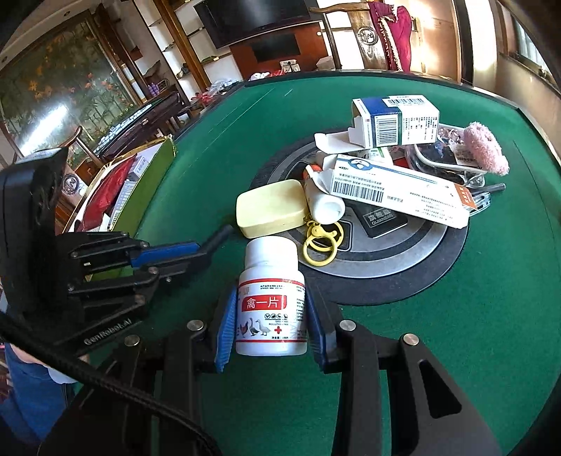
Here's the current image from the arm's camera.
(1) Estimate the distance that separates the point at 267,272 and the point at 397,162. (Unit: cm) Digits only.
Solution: 19.0
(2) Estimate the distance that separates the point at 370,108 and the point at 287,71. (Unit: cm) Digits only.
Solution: 227.2
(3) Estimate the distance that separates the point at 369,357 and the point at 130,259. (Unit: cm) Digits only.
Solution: 14.7
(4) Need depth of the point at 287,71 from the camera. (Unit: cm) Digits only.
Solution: 180.4
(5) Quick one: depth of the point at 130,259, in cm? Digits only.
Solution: 12.6
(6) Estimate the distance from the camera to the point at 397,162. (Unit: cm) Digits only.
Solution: 19.2
